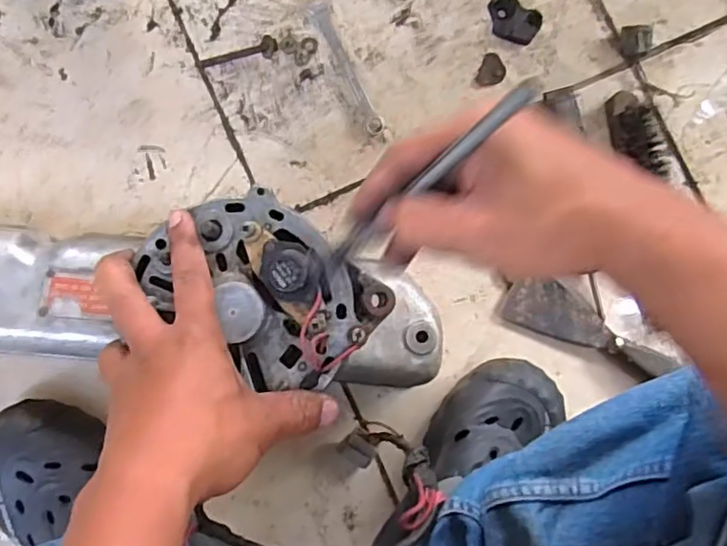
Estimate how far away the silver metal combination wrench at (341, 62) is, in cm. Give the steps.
Opposite edges: (312, 6), (375, 138)
Physical size across the view ≈ 14.6 cm
Size in pixels = √((375 - 312)² + (138 - 6)²) = 146 px
Focal length ≈ 630 px
Depth = focal length · physical size / size in pixels = 630 · 14.6 / 146 = 63.0 cm
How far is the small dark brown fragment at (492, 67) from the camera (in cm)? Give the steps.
Opposite edges: (489, 52), (489, 86)
Physical size across the view ≈ 3.5 cm
Size in pixels = 86 - 52 = 34 px
Depth = focal length · physical size / size in pixels = 630 · 3.5 / 34 = 64.9 cm
